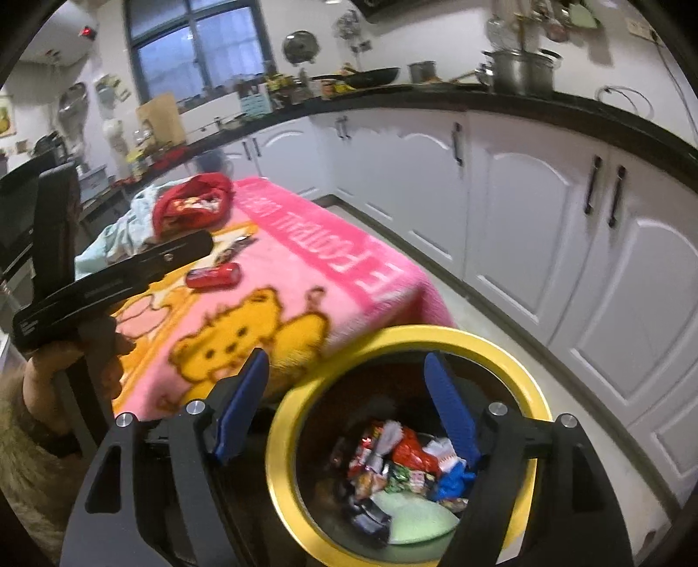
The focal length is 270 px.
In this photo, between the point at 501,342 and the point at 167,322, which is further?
the point at 501,342

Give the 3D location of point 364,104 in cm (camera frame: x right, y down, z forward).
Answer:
(7.2, -73.7, 90.5)

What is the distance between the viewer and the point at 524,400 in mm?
202

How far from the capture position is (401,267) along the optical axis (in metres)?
0.313

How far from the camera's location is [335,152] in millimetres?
1416

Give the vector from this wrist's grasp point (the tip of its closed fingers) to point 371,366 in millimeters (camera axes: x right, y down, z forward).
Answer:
(28, 57, 176)

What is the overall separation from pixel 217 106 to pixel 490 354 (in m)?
2.259

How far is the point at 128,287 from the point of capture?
103 millimetres

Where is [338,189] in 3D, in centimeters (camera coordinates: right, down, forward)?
(-5.4, -62.2, 164.9)

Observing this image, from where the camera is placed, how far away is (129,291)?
103 millimetres

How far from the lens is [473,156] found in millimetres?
599

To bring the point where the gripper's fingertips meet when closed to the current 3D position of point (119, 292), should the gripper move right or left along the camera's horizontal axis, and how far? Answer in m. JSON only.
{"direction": "left", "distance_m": 0.116}

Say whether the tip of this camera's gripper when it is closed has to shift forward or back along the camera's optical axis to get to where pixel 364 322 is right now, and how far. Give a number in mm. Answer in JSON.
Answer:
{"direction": "forward", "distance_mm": 151}

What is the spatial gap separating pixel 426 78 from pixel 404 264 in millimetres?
1121

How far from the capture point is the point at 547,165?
41.0 cm

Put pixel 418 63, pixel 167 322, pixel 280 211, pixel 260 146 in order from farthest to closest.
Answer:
pixel 260 146 > pixel 418 63 > pixel 280 211 > pixel 167 322

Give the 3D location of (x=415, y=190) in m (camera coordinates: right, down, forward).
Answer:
(0.253, -0.357, 0.927)

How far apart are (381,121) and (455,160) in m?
0.389

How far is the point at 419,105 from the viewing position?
657 millimetres

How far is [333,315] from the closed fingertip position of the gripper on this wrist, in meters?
0.146

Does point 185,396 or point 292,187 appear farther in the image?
point 292,187

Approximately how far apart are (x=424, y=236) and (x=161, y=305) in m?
0.930

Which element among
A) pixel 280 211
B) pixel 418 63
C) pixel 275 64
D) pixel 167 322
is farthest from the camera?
pixel 275 64

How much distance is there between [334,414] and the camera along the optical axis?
319mm

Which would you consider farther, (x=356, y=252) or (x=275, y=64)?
(x=275, y=64)

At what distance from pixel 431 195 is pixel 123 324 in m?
0.935

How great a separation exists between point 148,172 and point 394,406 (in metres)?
1.700
